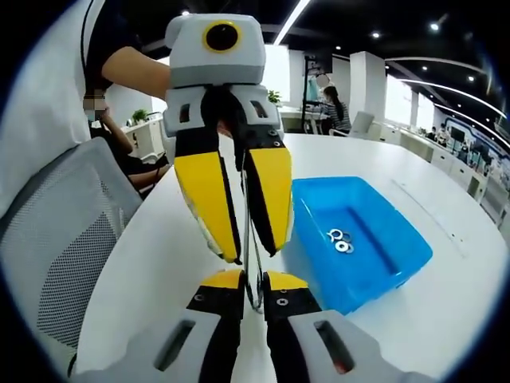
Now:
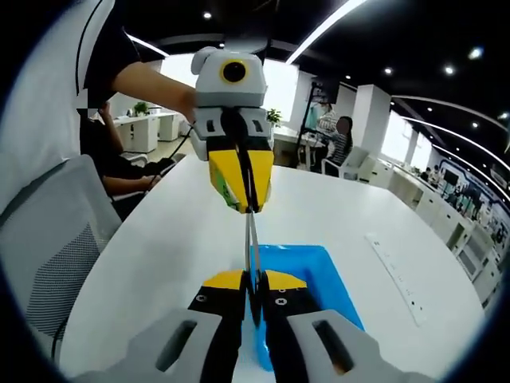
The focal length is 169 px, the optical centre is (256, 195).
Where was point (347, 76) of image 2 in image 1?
[338, 47]
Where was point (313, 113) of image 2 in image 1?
[312, 86]
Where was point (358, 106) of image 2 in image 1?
[354, 74]
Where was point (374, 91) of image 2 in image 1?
[367, 57]
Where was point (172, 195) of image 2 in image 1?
hidden
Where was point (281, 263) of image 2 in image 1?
[324, 201]
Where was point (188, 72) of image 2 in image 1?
hidden
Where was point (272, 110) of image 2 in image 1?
[271, 92]
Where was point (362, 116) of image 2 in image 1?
[360, 84]
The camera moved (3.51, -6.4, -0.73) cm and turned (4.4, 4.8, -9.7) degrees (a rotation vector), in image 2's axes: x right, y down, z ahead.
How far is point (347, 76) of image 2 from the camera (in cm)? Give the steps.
Same point in image 1: (338, 47)
Lens distortion: too large to triangulate
Depth: about 305.2 cm
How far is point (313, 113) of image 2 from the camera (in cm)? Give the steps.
Same point in image 1: (312, 86)
Lens distortion: too large to triangulate
Depth: about 166.5 cm
